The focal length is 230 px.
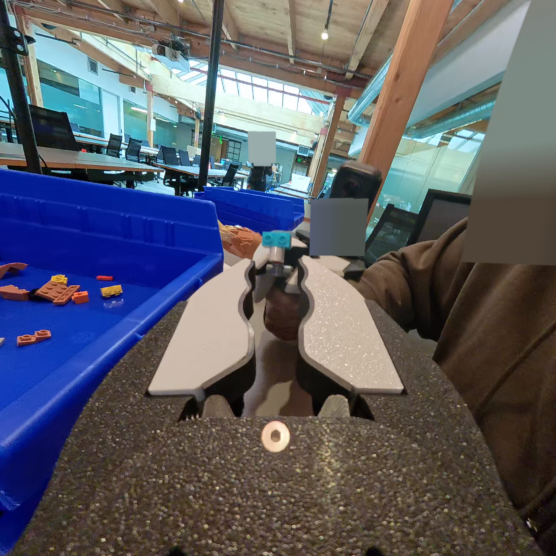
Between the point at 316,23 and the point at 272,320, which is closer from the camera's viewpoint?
the point at 272,320

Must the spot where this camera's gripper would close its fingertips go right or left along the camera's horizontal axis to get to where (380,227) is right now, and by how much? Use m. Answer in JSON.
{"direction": "right", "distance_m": 0.692}

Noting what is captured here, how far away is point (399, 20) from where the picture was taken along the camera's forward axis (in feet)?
10.991

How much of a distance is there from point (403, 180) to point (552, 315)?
4.463 metres

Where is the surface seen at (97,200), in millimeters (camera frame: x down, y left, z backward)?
(-79, 185, -238)

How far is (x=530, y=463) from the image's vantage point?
19.0 centimetres

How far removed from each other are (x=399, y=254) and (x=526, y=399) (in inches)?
9.66

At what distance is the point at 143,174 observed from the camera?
263.5 centimetres

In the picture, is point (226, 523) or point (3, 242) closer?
point (226, 523)

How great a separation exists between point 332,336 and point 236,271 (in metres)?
0.056

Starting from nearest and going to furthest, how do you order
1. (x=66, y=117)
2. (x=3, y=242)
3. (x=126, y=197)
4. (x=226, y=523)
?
(x=226, y=523) < (x=126, y=197) < (x=3, y=242) < (x=66, y=117)

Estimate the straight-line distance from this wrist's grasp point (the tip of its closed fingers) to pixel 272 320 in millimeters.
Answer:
117

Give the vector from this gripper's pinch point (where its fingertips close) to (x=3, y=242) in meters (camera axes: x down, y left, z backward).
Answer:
(-0.030, 0.307, -0.117)

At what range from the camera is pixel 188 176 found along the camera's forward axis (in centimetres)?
426.3

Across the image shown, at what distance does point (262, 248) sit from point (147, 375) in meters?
0.119

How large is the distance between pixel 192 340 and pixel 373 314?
0.065 metres

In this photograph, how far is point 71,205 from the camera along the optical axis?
0.789 feet

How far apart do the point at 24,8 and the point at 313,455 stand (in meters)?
8.536

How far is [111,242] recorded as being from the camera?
9.80 inches

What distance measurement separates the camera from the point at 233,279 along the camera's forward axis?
0.107 m

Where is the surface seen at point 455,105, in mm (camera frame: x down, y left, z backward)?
(-2888, -2976, -3901)

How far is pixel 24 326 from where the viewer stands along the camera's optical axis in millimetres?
180

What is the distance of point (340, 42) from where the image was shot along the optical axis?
429.7 cm

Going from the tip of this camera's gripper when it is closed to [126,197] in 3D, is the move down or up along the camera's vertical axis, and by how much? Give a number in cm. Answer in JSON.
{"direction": "up", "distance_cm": 7.2}

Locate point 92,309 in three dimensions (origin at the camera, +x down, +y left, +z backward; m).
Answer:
(0.029, 0.168, -0.211)

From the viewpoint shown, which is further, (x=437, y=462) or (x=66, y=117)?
(x=66, y=117)

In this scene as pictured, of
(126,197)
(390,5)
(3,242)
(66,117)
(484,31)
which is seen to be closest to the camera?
(126,197)
